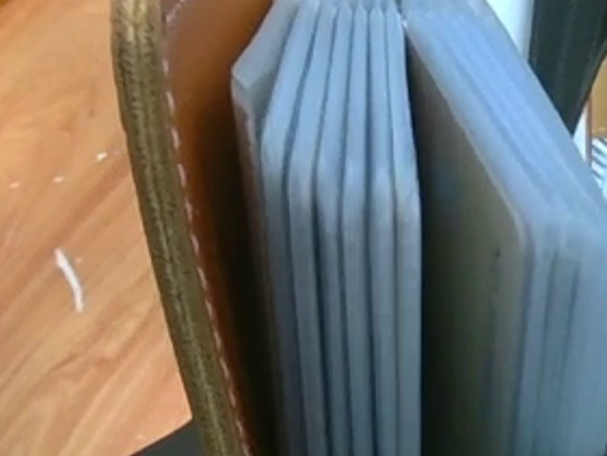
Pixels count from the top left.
How far does pixel (x=206, y=351) lie from the point of view of this shot?
(A) 0.083 meters
(B) 0.375 meters
(C) 0.227 meters
(D) 0.137 meters

A

what's the real distance pixel (x=383, y=206) to pixel (x=409, y=331)
(in m)

0.013 meters

depth from camera for pixel (x=409, y=331)
(A) 0.030 meters
(B) 0.127 meters
(C) 0.078 meters
(D) 0.048 meters

C

Which has the larger depth value, pixel (x=171, y=271) or pixel (x=513, y=20)?
(A) pixel (x=513, y=20)
(B) pixel (x=171, y=271)

A

How much distance lies between pixel (x=117, y=433) and pixel (x=513, y=20), point to point?
(A) 0.361 meters
(B) 0.173 meters

A

